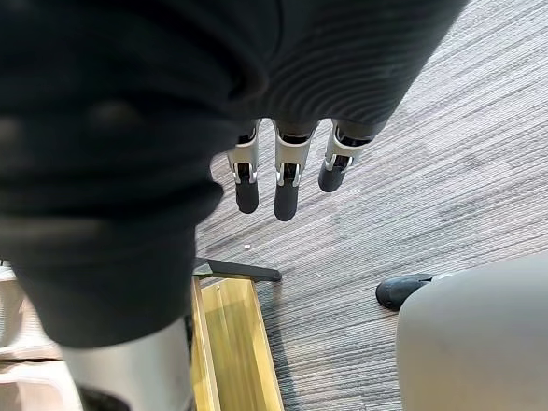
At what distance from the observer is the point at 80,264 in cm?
4.5

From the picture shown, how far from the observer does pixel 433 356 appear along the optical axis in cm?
16.0

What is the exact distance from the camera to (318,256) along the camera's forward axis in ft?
2.062

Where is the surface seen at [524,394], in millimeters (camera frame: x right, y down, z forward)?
(115, 87, 125)

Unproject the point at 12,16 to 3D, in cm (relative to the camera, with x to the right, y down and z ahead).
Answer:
(-2.9, -2.1, 3.1)

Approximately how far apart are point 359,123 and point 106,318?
0.298 feet

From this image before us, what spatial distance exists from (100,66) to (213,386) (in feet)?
1.541

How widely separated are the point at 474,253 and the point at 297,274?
1.106ft

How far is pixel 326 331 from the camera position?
583mm

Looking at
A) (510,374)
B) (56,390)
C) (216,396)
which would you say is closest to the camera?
(510,374)

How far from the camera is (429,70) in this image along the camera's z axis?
0.603 metres

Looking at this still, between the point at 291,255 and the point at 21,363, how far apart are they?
0.495 m

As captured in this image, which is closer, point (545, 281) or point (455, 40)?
point (545, 281)

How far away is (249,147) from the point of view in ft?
0.419

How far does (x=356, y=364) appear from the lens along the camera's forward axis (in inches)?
21.32

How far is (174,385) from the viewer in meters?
0.060

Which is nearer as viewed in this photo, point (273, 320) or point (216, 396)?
point (216, 396)

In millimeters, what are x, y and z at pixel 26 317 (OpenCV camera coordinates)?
(-268, 121, 288)

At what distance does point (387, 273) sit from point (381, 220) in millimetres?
105

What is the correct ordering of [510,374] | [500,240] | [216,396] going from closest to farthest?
[510,374] → [216,396] → [500,240]

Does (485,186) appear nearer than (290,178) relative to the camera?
No

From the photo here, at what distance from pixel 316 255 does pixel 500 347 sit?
49.7cm

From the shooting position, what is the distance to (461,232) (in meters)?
0.511
